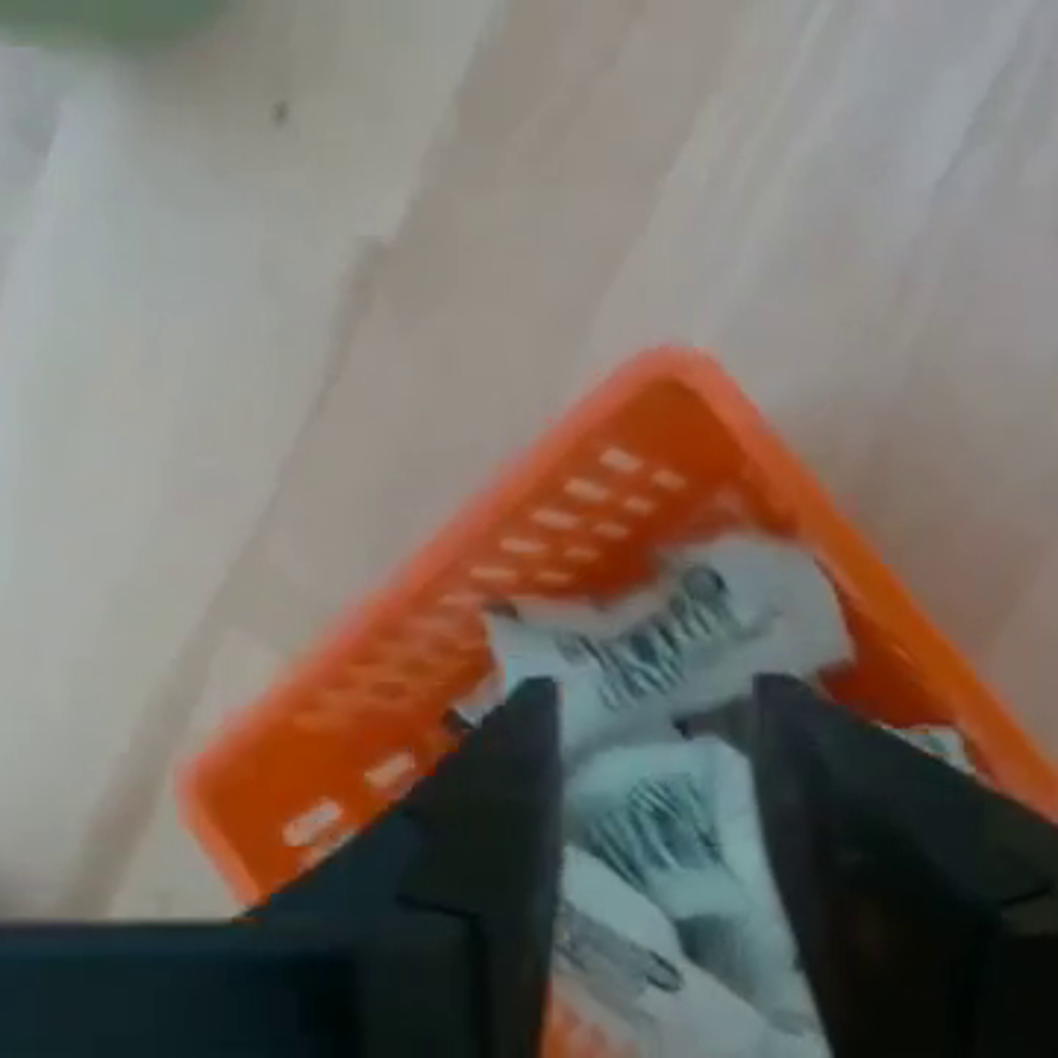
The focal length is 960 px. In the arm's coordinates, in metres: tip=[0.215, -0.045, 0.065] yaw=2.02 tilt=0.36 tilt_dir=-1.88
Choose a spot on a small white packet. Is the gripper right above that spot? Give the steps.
Small white packet: pixel (653, 656)
Where the gripper would land: (686, 647)
Offset right in the picture ~ -0.005 m
Offset up in the picture ~ -0.002 m
Picture right, in the arm's axes = (cos(yaw), sin(yaw)) = (cos(2.02), sin(2.02)) = (-0.434, 0.901)
Picture up, in the arm's axes = (-sin(yaw), cos(yaw)) = (-0.901, -0.434)
Move = offset right * picture right + offset up * picture up = -0.005 * (-0.434, 0.901) + (-0.002) * (-0.901, -0.434) = (0.004, -0.004) m
Target = tip + move = (0.215, -0.045) + (0.004, -0.004) = (0.219, -0.049) m
Distance to move = sqrt(0.004**2 + (-0.004)**2) = 0.006 m
Lined up (within 0.02 m)? 0.006 < 0.02, so yes
